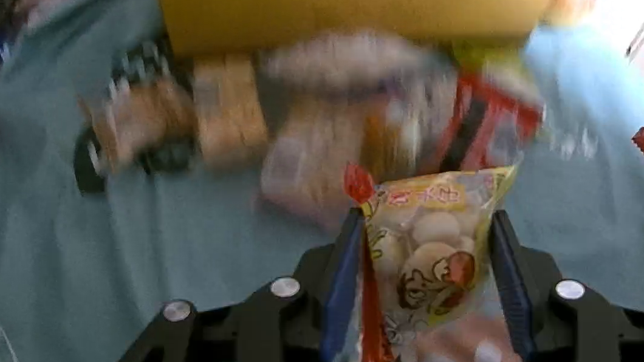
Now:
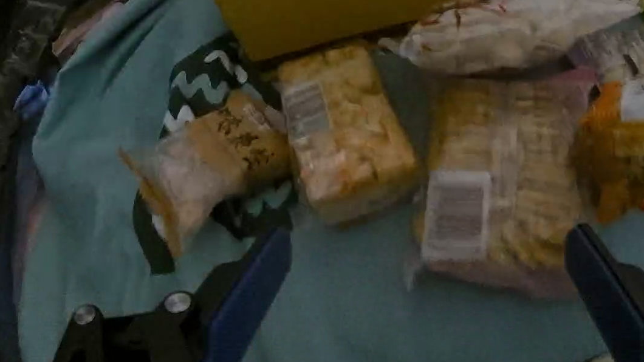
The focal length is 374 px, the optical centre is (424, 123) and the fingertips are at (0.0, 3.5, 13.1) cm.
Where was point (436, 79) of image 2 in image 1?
[290, 86]
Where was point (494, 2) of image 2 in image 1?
[332, 45]
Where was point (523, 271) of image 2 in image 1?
[319, 207]
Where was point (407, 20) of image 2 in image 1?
[282, 43]
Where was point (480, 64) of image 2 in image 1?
[317, 82]
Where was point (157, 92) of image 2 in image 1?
[102, 64]
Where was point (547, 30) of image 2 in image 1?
[362, 67]
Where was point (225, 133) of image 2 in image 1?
[152, 101]
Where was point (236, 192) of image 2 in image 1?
[154, 142]
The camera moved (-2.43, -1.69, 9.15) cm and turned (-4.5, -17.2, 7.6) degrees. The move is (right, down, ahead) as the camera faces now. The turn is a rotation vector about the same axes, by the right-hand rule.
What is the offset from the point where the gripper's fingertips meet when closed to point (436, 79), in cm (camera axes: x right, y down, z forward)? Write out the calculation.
Same point in image 1: (290, 86)
Lens distortion: too large to triangulate
Depth ≈ 16.2 cm
Right of the camera = (x - centre x) · depth / focal length = (436 - 424) · 16.2 / 374 = 0.5 cm
Down from the camera = (y - centre y) · depth / focal length = (79 - 123) · 16.2 / 374 = -1.9 cm
From the fingertips = (right, down, depth) - fingertips = (0.5, -1.9, 16.2) - (0.0, 3.5, 13.1) = (0.5, -5.4, 3.1) cm
Is that point where the fingertips would close? no
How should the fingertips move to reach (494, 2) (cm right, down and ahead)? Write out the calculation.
Same point in image 1: (332, 45)
Lens distortion: too large to triangulate
Depth ≈ 13.8 cm
Right of the camera ≈ 2.7 cm
Down from the camera ≈ -4.7 cm
From the fingertips = (right, down, depth) - fingertips = (2.7, -4.7, 13.8) - (0.0, 3.5, 13.1) = (2.7, -8.2, 0.7) cm
Is that point where the fingertips would close? no
